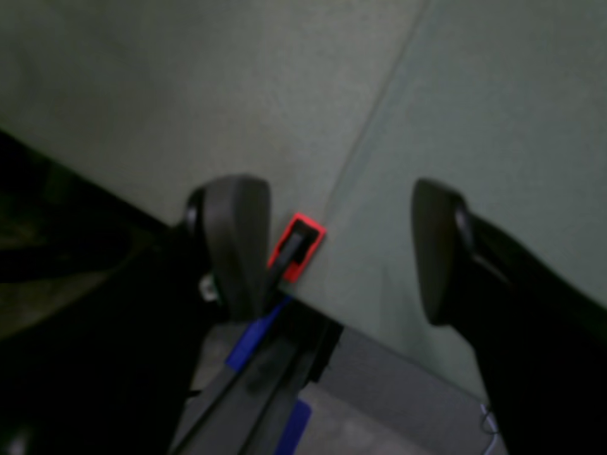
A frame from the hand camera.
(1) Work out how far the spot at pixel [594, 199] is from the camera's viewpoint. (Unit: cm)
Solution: Somewhere near 14.2cm.
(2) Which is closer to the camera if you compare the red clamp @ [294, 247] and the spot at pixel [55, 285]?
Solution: The red clamp @ [294, 247] is closer to the camera.
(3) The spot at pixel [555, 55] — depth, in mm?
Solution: Roughly 140mm.
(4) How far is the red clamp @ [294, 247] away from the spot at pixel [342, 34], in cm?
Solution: The distance is about 10.1cm.
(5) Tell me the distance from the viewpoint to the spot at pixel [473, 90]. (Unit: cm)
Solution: 14.9cm or so.
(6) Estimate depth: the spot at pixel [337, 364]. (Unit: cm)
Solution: It's about 92.3cm away.
